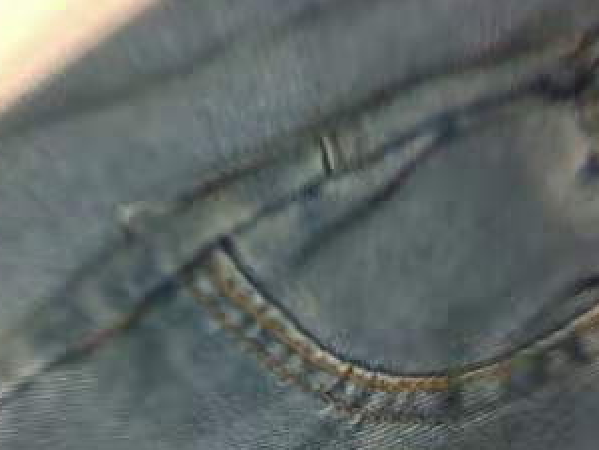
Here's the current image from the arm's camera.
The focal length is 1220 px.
Where along the depth axis is the surface at (297, 146), counting from the camera? Answer in mm. Number only. 279
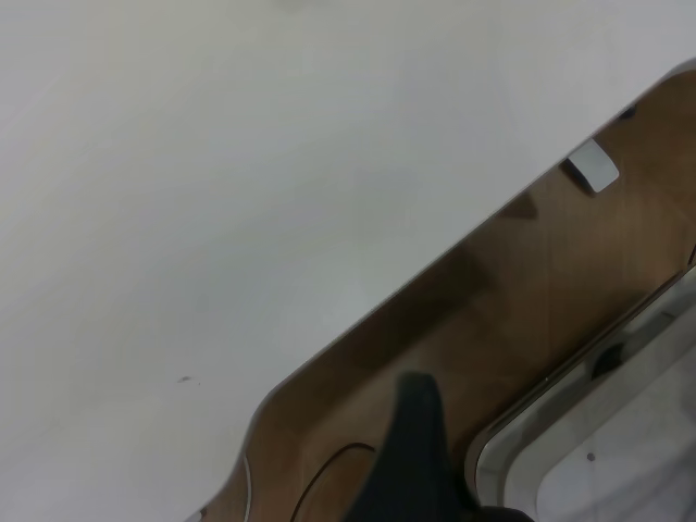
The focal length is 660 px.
Where along the depth axis is the surface at (605, 264), counting from the camera? Answer in mm. Number only. 1060
